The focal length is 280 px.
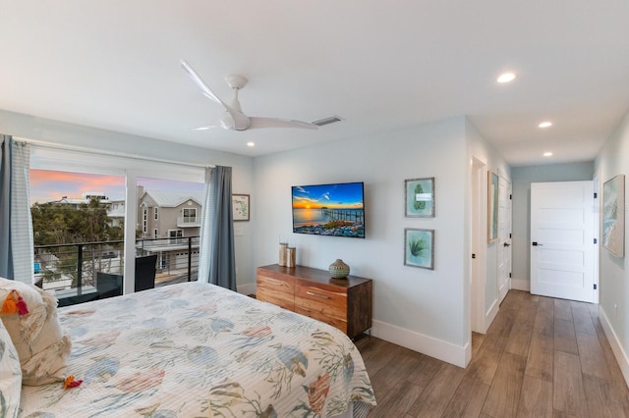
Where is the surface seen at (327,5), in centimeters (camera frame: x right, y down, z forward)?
(6, -93, 130)

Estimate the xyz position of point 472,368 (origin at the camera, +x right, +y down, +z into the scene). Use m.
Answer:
(1.48, 1.50, 2.67)

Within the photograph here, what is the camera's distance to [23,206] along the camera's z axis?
2734mm

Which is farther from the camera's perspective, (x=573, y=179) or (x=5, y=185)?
(x=573, y=179)

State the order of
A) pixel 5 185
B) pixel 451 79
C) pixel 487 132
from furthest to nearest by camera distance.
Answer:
pixel 487 132
pixel 5 185
pixel 451 79

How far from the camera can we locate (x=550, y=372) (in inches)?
102

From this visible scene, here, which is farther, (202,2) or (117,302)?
(117,302)

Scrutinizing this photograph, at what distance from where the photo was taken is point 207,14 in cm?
137

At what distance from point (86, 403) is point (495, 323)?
4286mm

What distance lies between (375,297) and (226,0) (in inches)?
121

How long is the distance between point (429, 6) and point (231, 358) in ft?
6.21

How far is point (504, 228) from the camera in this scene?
15.6ft

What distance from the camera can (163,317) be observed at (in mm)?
1896

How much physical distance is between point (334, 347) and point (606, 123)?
136 inches

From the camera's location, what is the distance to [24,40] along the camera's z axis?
1588mm

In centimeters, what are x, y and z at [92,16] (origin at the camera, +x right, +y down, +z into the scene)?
(-109, -95, 139)

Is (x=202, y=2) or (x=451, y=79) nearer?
(x=202, y=2)

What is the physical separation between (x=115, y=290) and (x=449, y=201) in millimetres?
4003

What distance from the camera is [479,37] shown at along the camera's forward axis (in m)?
1.51

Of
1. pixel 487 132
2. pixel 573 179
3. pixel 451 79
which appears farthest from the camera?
pixel 573 179

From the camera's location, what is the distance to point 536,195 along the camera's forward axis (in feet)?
16.6

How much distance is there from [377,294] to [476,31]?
8.75 feet

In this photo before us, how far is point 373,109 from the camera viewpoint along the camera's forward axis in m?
2.59
